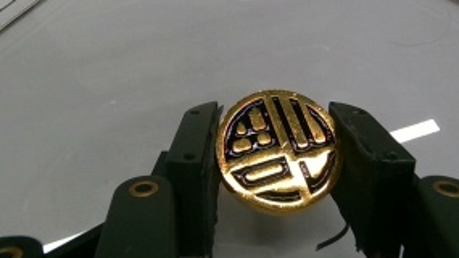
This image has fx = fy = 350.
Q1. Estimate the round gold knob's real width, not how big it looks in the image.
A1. 1.2 in or so.

